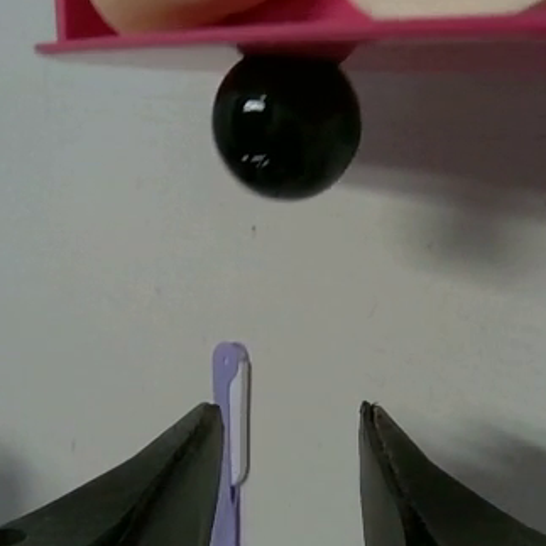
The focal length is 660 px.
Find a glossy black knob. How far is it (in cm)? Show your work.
Position in the image: (286, 110)
Opposite edges: (213, 127), (360, 127)
Span in pixels = 360 − 213 = 147 px
Physical span ≈ 3.0 cm
Distance from the camera = focal length × physical span ÷ span in pixels = 660 × 3.0 ÷ 147 = 13.5 cm
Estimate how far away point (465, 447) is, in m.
0.187
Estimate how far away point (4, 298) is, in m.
0.437
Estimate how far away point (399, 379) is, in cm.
20.3
